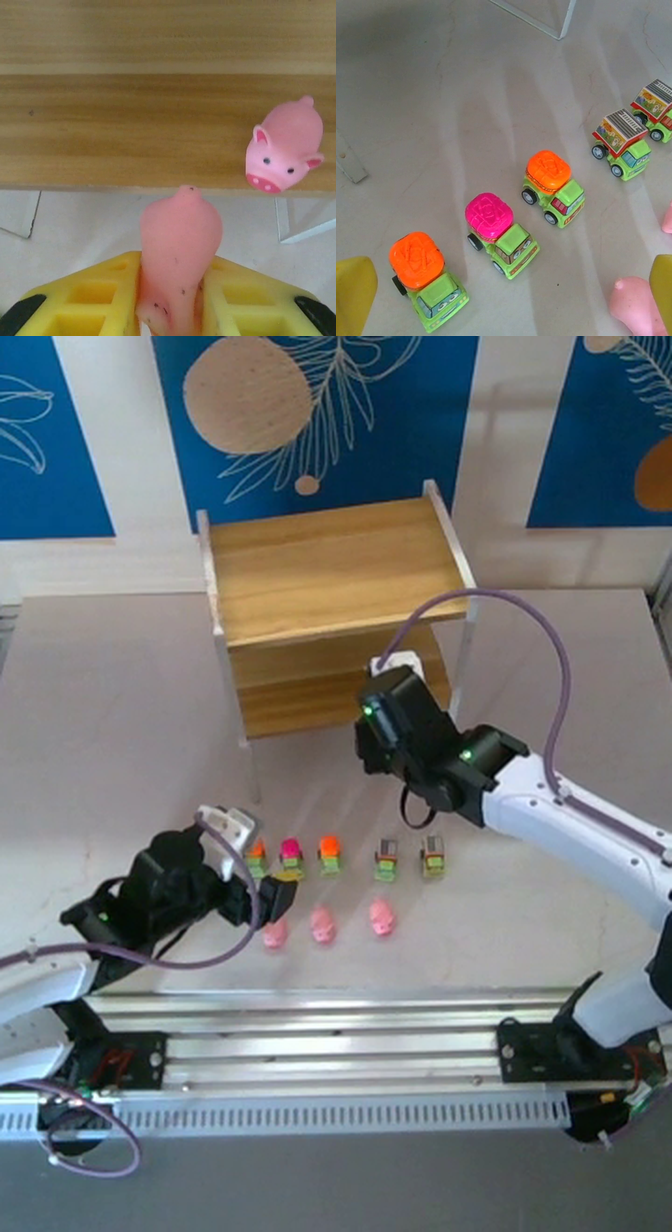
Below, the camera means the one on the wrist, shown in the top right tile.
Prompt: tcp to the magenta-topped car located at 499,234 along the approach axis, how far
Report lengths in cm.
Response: 6.4 cm.

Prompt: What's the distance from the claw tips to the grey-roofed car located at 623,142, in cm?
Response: 16.0 cm.

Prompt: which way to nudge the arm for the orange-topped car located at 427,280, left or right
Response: Left.

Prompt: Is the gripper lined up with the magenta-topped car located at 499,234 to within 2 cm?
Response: No.

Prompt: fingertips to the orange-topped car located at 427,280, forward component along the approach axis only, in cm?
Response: 3.6 cm.

